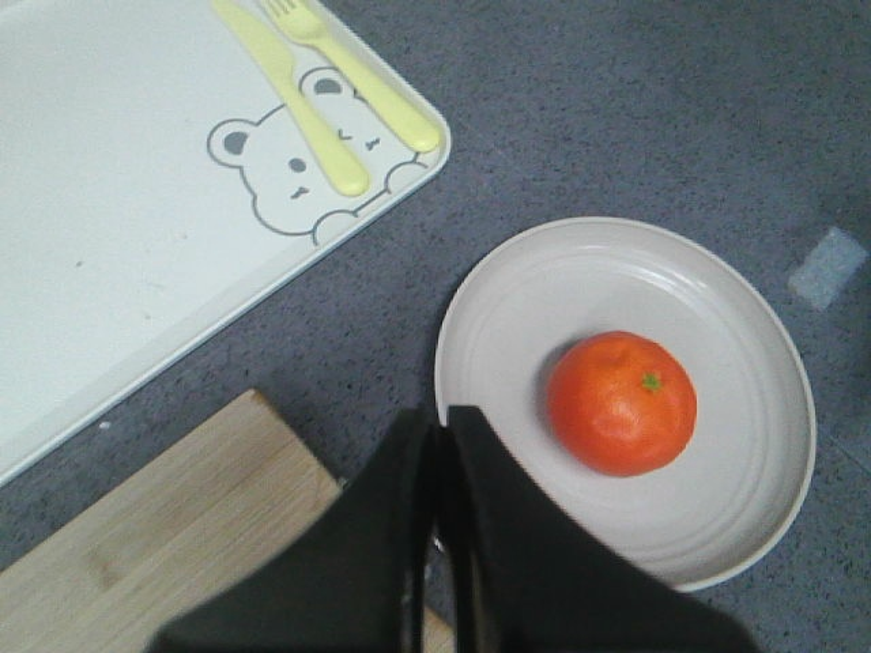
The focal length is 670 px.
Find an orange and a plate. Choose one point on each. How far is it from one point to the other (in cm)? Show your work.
Orange: at (621, 397), depth ~ 30.7 cm
Plate: at (694, 520), depth ~ 34.6 cm
Offset in the image plane ~ 8.4 cm
Depth offset = 34.6 - 30.7 = 3.9 cm
Distance = sqrt(offset in the image plane**2 + depth offset**2) = sqrt(8.4**2 + 3.9**2) = 9.3 cm
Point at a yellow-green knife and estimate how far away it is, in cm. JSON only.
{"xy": [340, 163], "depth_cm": 39.2}
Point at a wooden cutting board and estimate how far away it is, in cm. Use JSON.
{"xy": [227, 495], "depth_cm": 30.5}
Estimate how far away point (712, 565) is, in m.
0.331
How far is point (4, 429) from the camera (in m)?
0.316
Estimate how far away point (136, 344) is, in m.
0.339
